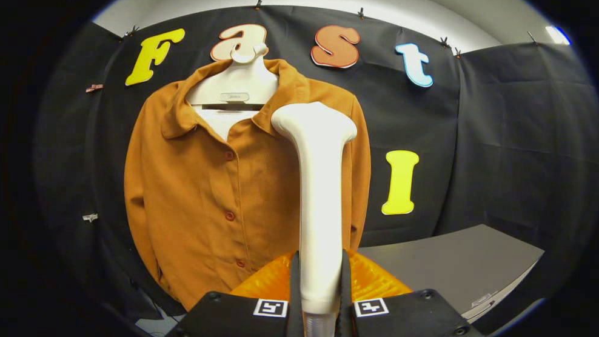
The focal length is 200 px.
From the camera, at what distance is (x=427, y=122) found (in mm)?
762

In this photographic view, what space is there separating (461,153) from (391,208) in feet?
1.73

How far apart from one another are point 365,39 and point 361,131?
0.72 m

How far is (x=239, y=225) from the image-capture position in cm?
26.6

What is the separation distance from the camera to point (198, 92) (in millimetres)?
278

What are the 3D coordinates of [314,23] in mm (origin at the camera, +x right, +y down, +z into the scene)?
(41, -721, 635)

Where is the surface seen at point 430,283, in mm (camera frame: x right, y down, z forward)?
(233, 251, 247)

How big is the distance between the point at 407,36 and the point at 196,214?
3.941 ft

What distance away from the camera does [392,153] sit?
755mm

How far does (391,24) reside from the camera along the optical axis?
67.8cm

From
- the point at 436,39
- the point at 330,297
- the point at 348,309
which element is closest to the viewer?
the point at 348,309

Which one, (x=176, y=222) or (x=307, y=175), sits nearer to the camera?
(x=307, y=175)

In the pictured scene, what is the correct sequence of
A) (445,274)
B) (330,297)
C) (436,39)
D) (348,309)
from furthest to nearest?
(436,39), (445,274), (330,297), (348,309)

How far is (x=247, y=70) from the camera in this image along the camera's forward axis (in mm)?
284

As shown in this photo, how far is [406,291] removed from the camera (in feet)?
0.23

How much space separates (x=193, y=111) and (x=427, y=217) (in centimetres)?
107.0

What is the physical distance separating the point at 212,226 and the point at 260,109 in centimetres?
21.2

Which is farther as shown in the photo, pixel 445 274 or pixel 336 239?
pixel 445 274

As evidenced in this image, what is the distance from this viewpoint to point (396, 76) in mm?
705

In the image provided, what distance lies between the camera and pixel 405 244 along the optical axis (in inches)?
16.33

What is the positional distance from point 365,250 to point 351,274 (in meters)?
0.38

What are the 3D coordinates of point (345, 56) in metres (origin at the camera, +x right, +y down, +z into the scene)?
(0.171, -0.522, 0.670)

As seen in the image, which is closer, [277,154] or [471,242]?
[277,154]
